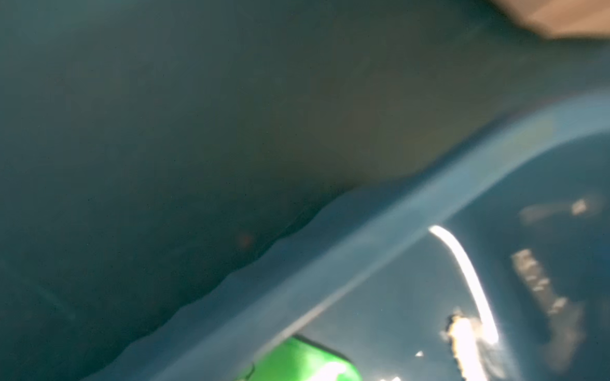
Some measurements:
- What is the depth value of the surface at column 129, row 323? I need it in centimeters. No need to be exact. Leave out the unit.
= 9
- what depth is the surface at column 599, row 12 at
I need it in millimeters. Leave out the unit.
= 101
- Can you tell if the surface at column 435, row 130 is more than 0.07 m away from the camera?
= yes
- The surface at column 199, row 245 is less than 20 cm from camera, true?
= yes
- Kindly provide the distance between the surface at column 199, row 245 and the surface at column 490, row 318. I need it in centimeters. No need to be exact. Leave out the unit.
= 10
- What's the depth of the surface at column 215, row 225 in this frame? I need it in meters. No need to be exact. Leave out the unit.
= 0.10
